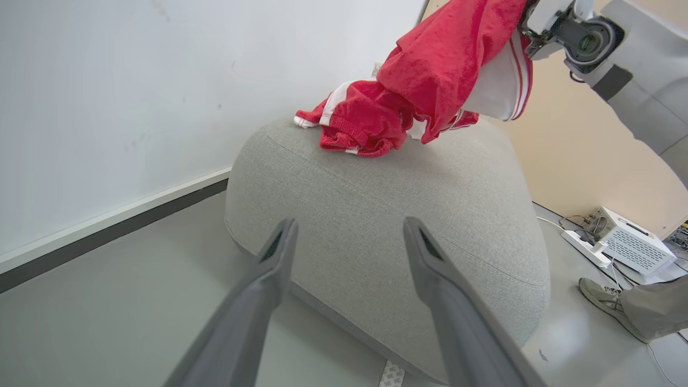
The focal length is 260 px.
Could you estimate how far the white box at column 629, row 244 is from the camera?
47.4 in

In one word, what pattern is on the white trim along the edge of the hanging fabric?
Stripes

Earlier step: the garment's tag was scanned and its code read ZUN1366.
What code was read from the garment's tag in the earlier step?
ZUN1366

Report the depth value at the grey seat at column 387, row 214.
14.8 in

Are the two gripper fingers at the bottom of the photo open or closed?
Open, with nothing between them

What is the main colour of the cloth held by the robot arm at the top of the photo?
The cloth is mainly red.

